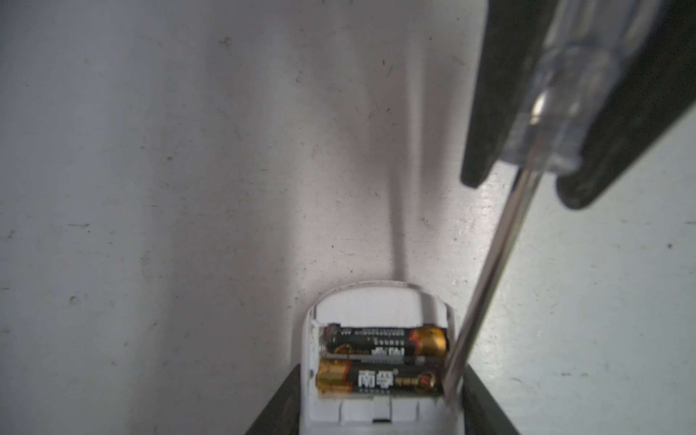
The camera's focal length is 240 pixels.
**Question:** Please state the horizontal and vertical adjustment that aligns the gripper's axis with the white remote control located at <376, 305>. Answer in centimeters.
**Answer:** 0.2 cm right and 2.7 cm up

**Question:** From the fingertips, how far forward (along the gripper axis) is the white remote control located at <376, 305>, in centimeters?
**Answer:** ~0.8 cm

